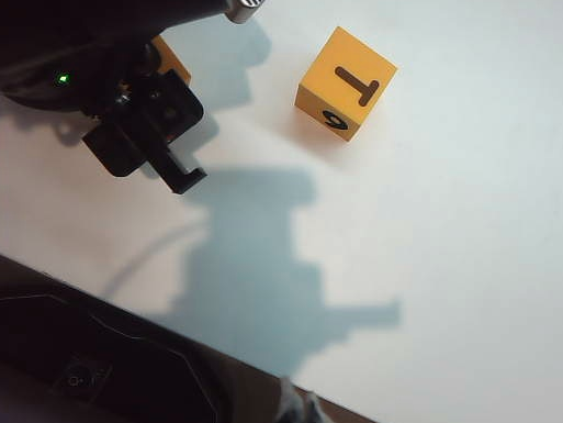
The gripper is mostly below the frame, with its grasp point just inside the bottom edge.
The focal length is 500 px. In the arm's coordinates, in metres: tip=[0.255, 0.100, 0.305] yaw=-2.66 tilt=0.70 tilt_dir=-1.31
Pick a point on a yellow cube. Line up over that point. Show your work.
Yellow cube: at (348, 77)
Spot straight below the gripper: (272, 313)
Gap right in the picture: about 0.044 m
Gap up in the picture: about 0.163 m
Picture right, in the arm's axes = (cos(yaw), sin(yaw)) = (cos(-2.66), sin(-2.66)) = (-0.886, -0.463)
Picture up, in the arm's axes = (-sin(yaw), cos(yaw)) = (0.463, -0.886)
Move = gap right * picture right + gap up * picture up = 0.044 * (-0.886, -0.463) + 0.163 * (0.463, -0.886) = (0.036, -0.165) m
New position = tip + move = (0.255, 0.100) + (0.036, -0.165) = (0.291, -0.065) m
Length of the move = sqrt(0.036^2 + (-0.165)^2) = 0.169 m
Lined up before moving (within 0.02 m)? 0.169 >= 0.02, so no
